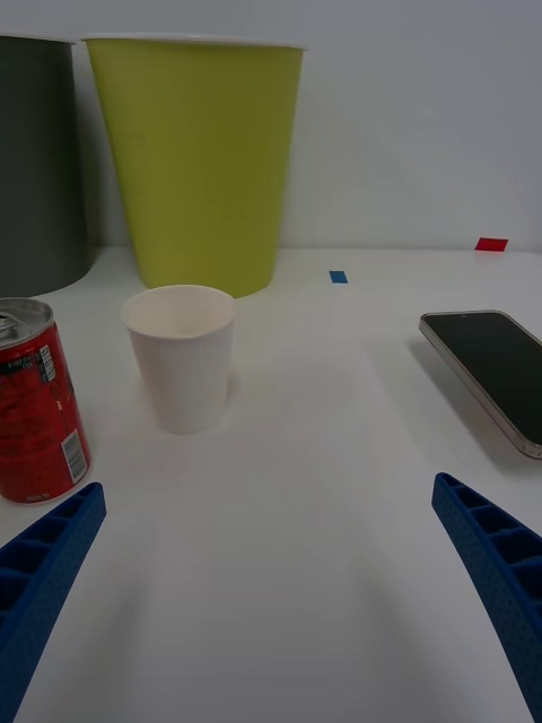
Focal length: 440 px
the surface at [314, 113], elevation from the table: 16.7 centimeters
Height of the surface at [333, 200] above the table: 6.5 centimeters
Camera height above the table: 20.7 centimeters
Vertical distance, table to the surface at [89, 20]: 24.8 centimeters
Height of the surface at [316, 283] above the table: 0.0 centimeters
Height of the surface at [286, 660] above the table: 0.0 centimeters
